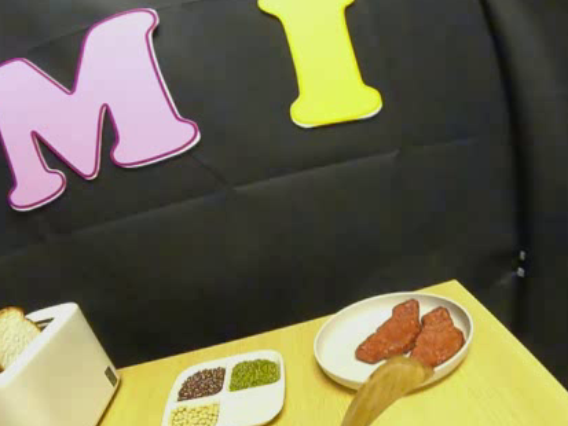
Along the viewing direction, how far away is the spot at x=454, y=28 in cm?
Answer: I'd estimate 77.1 cm.
From this vantage point, how far off is the spot at x=132, y=357 in cm?
Answer: Roughly 75.5 cm from the viewpoint.
distance camera the spot at x=109, y=47
(Unit: cm)
Answer: Its depth is about 66.8 cm.
Checking: how far is the spot at x=315, y=395 from my camera right now in cm?
Answer: Estimated at 47.1 cm.
Is the spot at x=55, y=421 farther from the camera than the spot at x=539, y=164, or is it the other way around?
Answer: I'd go with the spot at x=539, y=164.
Less than 30 cm between the lens and the spot at x=252, y=342? True or false?
Answer: false
how far between the spot at x=454, y=28 and the spot at x=55, y=421
(Unit: cm)
Answer: My estimate is 100.4 cm.
dist the spot at x=539, y=164 to the spot at x=132, y=357 in cm?
Answer: ~90.9 cm
